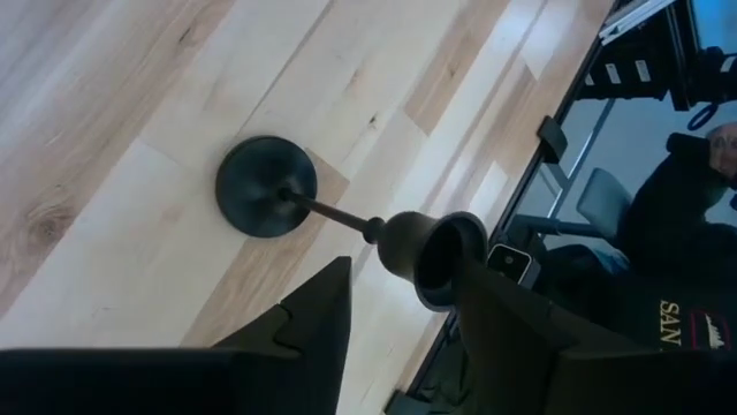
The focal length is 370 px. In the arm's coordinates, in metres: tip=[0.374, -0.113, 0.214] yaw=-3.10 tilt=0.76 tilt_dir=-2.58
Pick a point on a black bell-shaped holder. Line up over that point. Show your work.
Black bell-shaped holder: at (267, 176)
Going straight down, the gripper lands at: (405, 276)
Gap right in the picture ≈ 0.022 m (as if seen from straight overhead; perspective puts the point's pixel left of the landing spot)
Gap up in the picture ≈ 0.042 m
Picture right, in the arm's axes = (cos(yaw), sin(yaw)) = (cos(-3.10), sin(-3.10)) = (-0.999, -0.042)
Picture up, in the arm's axes = (-sin(yaw), cos(yaw)) = (0.042, -0.999)
Move = gap right * picture right + gap up * picture up = 0.022 * (-0.999, -0.042) + 0.042 * (0.042, -0.999) = (-0.020, -0.043) m
Target = tip + move = (0.374, -0.113) + (-0.020, -0.043) = (0.354, -0.156) m
Distance to move = sqrt((-0.020)^2 + (-0.043)^2) = 0.047 m
Lined up already (within 0.02 m)? 0.047 >= 0.02, so no
